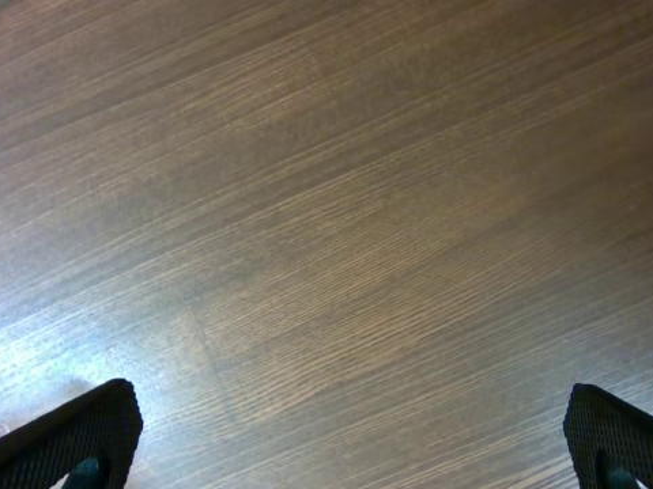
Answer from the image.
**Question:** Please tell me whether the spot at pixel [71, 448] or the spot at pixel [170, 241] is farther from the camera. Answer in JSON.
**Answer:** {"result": "spot at pixel [170, 241]"}

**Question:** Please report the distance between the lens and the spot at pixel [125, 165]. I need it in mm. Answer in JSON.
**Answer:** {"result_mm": 350}

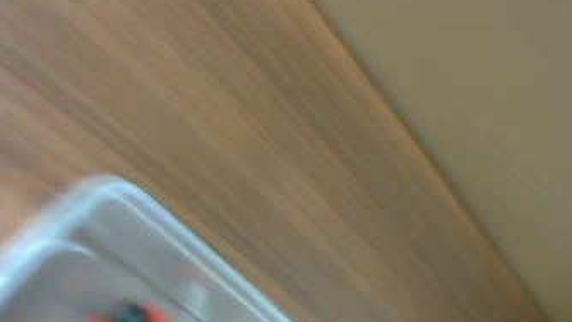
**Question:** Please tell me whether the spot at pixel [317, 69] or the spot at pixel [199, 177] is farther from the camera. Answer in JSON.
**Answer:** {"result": "spot at pixel [317, 69]"}

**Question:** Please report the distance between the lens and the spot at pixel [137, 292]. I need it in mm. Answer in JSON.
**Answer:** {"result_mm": 398}

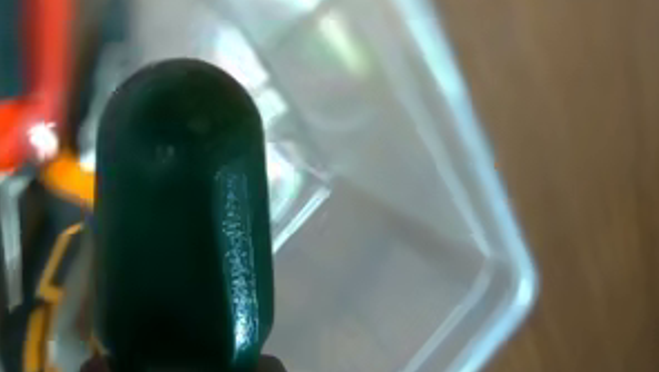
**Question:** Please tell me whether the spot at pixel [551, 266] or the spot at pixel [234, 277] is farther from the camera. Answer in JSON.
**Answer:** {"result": "spot at pixel [551, 266]"}

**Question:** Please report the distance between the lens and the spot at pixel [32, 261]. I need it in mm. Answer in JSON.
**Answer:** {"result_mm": 222}

